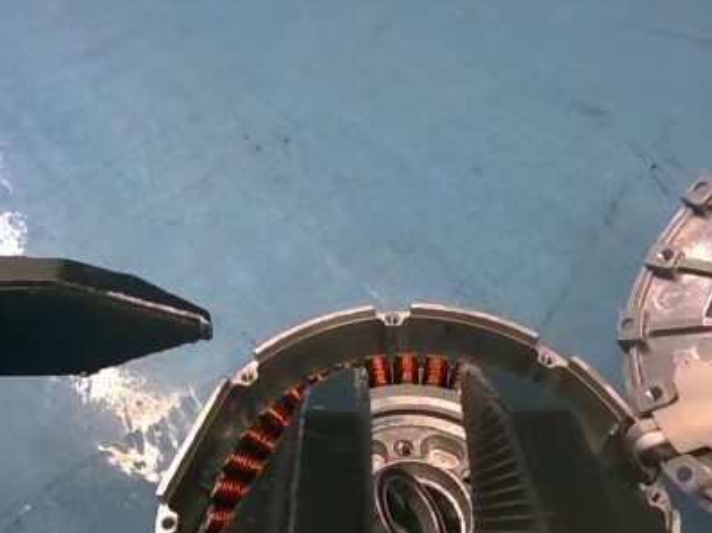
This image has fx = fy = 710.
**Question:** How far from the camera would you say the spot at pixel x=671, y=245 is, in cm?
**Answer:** 15.7

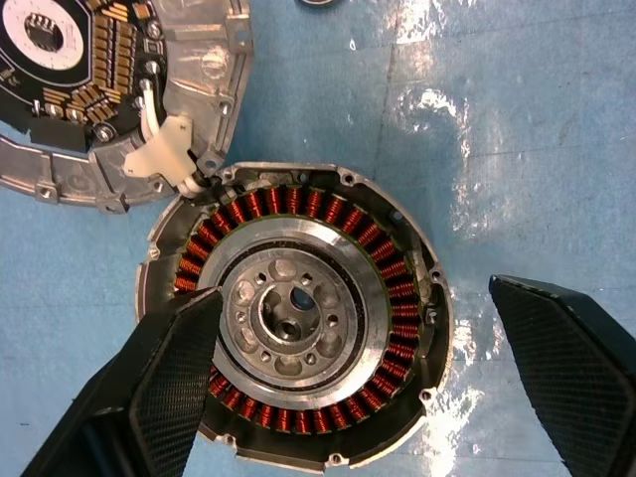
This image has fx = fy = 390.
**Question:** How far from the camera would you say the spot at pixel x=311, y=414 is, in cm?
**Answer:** 12.2

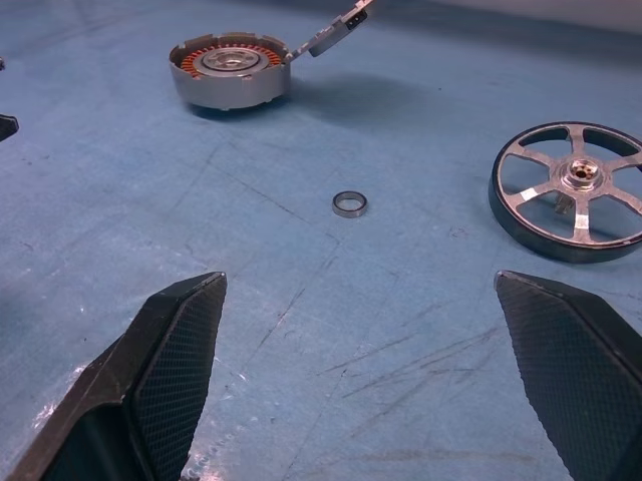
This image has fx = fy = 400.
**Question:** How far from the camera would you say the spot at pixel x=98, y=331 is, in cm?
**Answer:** 18.5

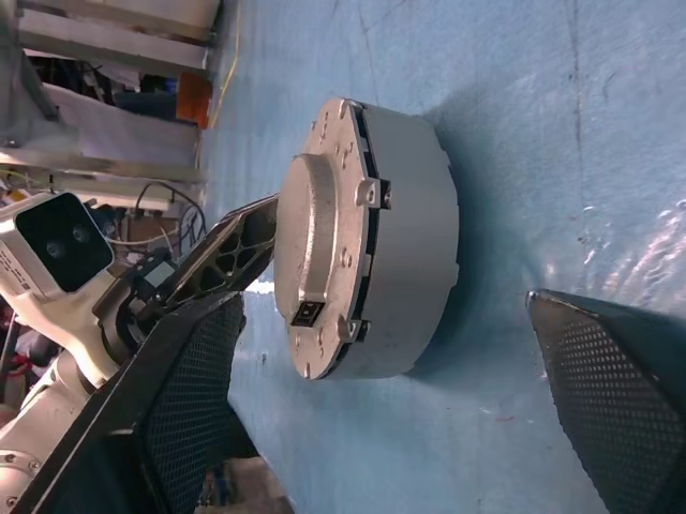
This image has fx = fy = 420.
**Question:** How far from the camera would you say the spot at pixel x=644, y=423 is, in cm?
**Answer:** 6.4

